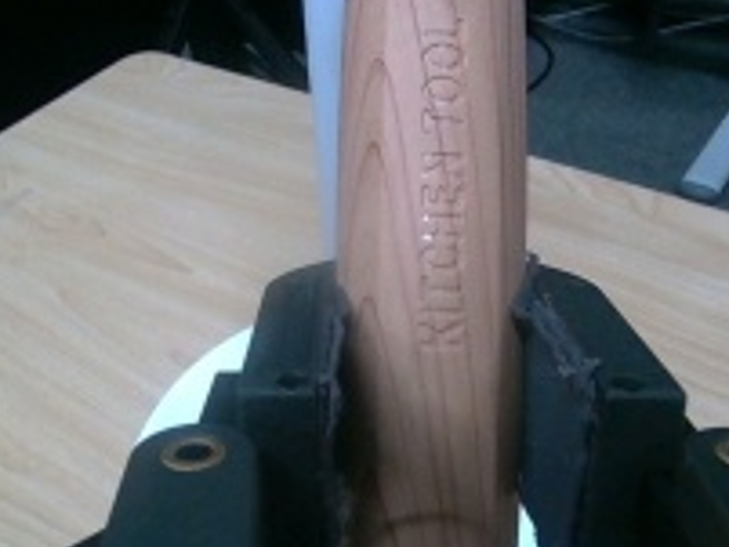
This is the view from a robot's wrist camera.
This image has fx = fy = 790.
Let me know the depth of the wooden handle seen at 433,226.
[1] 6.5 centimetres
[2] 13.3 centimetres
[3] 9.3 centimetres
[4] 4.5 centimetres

3

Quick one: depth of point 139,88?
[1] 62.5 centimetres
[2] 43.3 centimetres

1

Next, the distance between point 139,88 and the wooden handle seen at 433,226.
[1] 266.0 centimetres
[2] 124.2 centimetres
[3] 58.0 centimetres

3

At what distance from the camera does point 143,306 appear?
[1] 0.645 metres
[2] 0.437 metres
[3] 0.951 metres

2

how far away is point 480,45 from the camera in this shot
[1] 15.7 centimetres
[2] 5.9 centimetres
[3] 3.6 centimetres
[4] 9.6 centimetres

4

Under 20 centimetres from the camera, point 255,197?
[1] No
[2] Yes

1

